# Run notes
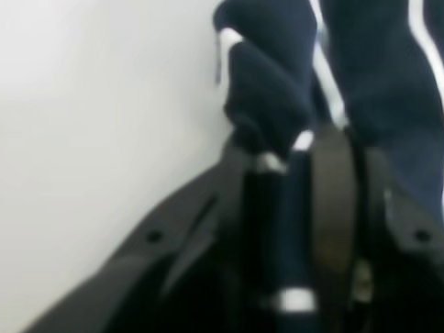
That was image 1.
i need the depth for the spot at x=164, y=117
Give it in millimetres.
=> Depth: 115 millimeters.
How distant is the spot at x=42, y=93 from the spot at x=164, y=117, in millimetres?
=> Roughly 25 millimeters.
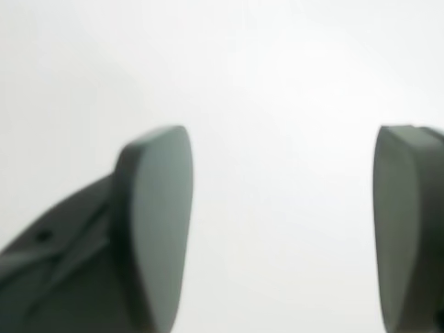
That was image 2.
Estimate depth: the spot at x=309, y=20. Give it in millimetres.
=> Close to 234 millimeters.
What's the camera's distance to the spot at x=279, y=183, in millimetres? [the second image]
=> Close to 228 millimeters.
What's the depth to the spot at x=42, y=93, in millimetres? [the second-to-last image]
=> Depth: 110 millimeters.
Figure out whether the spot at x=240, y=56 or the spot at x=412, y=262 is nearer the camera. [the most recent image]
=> Looks like the spot at x=412, y=262.
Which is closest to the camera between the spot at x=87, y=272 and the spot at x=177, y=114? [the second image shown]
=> The spot at x=87, y=272 is closer to the camera.
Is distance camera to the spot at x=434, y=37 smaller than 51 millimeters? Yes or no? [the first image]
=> no
